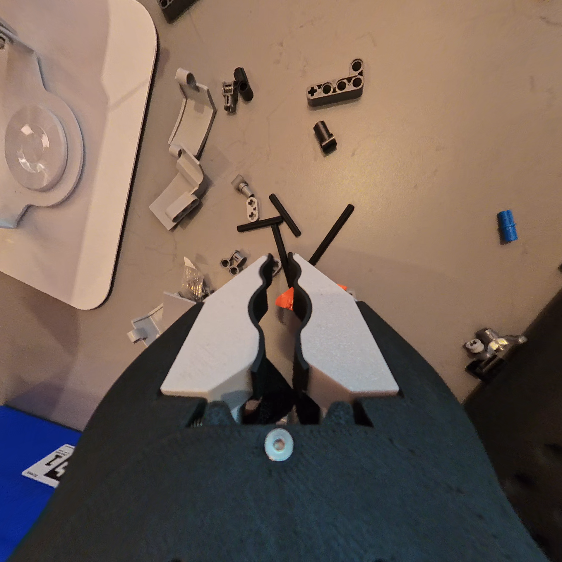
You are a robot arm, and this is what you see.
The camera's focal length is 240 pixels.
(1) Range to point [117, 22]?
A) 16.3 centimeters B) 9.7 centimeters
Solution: A
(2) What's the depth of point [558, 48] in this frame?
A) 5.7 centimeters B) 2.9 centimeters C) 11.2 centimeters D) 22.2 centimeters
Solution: C
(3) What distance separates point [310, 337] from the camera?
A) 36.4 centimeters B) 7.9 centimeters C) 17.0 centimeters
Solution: B
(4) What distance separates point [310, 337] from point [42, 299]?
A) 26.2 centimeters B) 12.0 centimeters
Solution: A
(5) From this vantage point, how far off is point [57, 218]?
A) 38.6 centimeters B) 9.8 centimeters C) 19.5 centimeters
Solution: C
